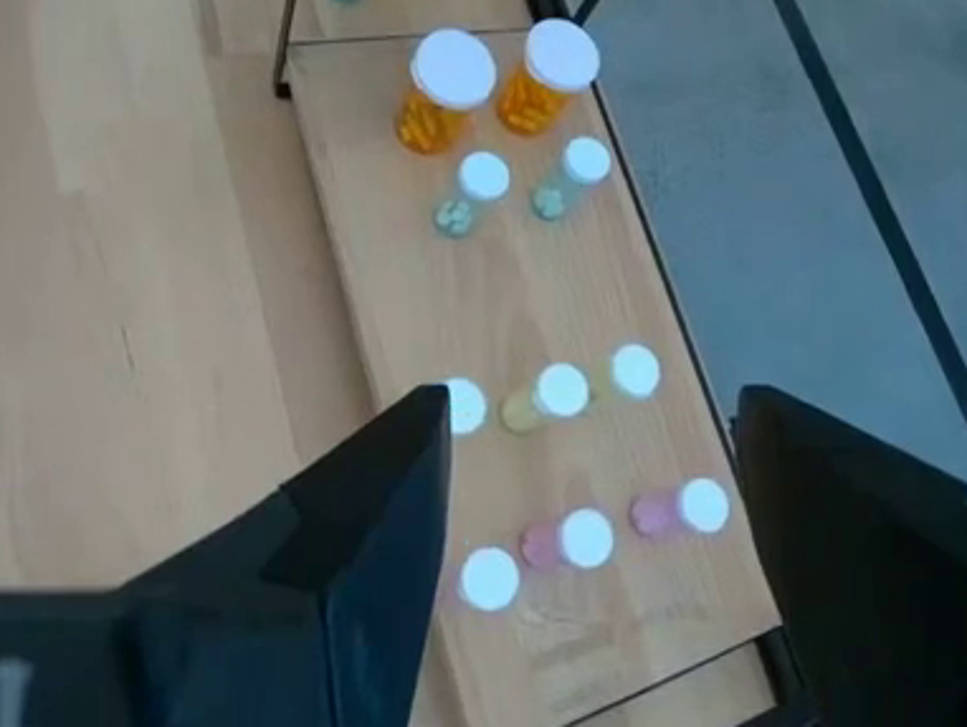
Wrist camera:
Keeping the pink bottle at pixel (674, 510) where it is, which way must the white cap at pixel (454, 72) be moved to reach it, right or left? Format: JSON
Answer:
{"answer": "right"}
Assess: is the white cap at pixel (454, 72) too wide for a finger spread of 10 cm? Format: JSON
Answer:
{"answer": false}
Down or up in the picture: which way must the pink bottle go to end up at the white cap at pixel (454, 72)? Format: JSON
Answer:
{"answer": "up"}
